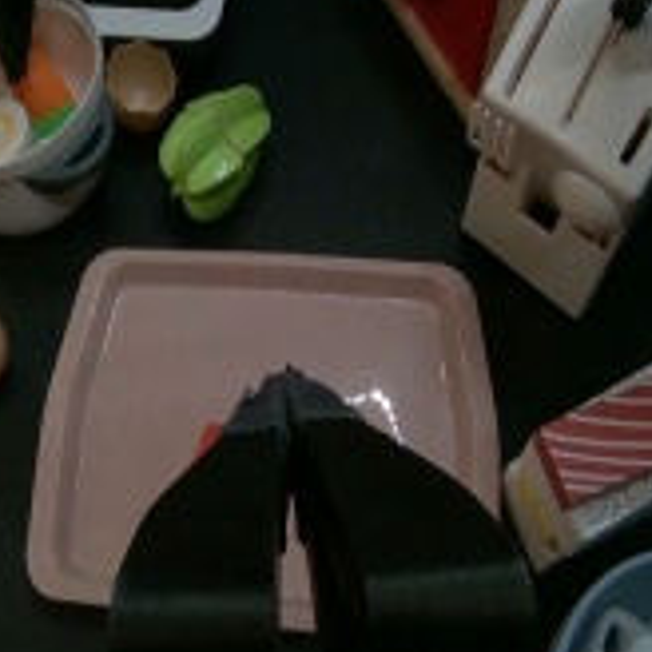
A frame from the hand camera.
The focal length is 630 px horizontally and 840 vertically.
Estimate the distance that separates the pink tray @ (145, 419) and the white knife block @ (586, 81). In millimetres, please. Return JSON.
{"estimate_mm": 219}
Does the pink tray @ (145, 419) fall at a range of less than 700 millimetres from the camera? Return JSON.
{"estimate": true}
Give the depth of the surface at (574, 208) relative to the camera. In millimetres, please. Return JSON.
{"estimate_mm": 257}
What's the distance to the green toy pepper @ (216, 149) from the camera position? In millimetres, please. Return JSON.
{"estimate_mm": 330}
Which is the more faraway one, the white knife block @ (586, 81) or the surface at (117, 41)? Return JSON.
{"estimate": "surface at (117, 41)"}
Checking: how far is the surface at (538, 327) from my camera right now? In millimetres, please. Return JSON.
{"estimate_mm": 329}
